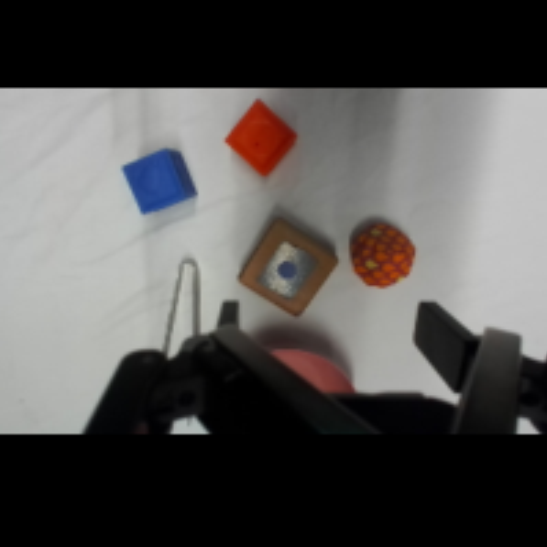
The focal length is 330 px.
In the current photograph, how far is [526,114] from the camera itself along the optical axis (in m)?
0.378

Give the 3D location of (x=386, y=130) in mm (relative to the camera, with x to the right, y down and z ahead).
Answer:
(130, -166, 385)

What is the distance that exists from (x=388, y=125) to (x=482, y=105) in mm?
103

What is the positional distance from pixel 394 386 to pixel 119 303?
0.392 meters

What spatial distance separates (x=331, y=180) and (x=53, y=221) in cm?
35.6

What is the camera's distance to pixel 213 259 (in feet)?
1.400

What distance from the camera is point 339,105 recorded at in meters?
0.379

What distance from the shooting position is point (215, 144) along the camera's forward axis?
391 mm

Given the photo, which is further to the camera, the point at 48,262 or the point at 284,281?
the point at 48,262

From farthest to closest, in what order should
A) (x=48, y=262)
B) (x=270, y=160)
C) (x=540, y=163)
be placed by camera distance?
(x=48, y=262) > (x=540, y=163) > (x=270, y=160)

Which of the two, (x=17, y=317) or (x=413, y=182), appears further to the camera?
(x=17, y=317)

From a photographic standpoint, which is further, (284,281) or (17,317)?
(17,317)

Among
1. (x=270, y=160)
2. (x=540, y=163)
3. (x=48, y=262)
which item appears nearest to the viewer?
(x=270, y=160)

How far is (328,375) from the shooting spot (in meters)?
0.446

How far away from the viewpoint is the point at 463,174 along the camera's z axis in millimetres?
395

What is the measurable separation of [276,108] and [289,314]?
255mm

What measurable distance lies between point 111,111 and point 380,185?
0.333 meters

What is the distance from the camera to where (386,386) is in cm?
46.6

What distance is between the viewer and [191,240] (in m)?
0.421

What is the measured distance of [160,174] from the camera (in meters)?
0.353

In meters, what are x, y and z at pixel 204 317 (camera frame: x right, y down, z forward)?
(-0.093, 0.059, 0.446)

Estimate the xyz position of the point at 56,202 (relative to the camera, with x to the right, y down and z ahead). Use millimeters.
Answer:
(-276, -91, 412)

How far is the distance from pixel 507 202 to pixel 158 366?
45.0 cm
